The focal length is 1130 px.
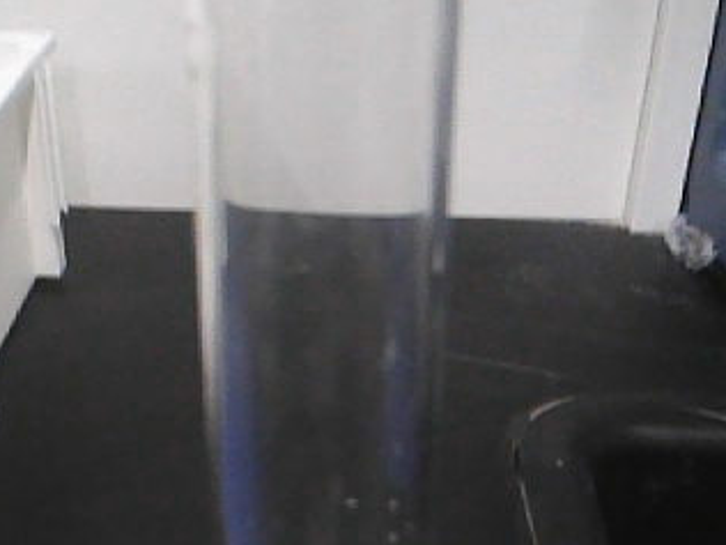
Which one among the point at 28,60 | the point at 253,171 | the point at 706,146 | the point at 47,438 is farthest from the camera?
the point at 706,146

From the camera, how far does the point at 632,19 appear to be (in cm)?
58.5

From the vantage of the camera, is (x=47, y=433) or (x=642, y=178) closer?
(x=47, y=433)

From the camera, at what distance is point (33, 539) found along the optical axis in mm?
380

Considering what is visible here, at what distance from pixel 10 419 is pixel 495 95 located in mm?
302

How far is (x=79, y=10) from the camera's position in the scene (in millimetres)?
586

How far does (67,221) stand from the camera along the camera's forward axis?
0.613 metres

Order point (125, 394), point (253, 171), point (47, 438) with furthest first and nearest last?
point (125, 394)
point (47, 438)
point (253, 171)

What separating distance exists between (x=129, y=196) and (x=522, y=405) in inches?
10.76

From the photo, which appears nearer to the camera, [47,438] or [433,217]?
[433,217]

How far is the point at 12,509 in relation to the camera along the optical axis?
1.291 ft

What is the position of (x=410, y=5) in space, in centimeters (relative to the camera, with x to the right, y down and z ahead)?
(0.3, -1.9, 8.4)

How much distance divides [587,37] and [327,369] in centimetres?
52.8

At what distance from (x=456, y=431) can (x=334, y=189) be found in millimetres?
368

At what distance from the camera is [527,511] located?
1.315 feet

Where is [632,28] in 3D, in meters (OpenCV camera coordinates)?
(0.135, -0.121, 0.587)

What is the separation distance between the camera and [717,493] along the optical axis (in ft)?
1.441

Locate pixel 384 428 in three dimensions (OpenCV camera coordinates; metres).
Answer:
(0.002, 0.013, 0.092)

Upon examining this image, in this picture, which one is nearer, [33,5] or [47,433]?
[47,433]

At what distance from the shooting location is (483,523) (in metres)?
0.395

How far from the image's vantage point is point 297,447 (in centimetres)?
9.2

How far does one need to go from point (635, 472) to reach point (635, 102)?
0.236m

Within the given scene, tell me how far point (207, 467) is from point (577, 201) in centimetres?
29.4
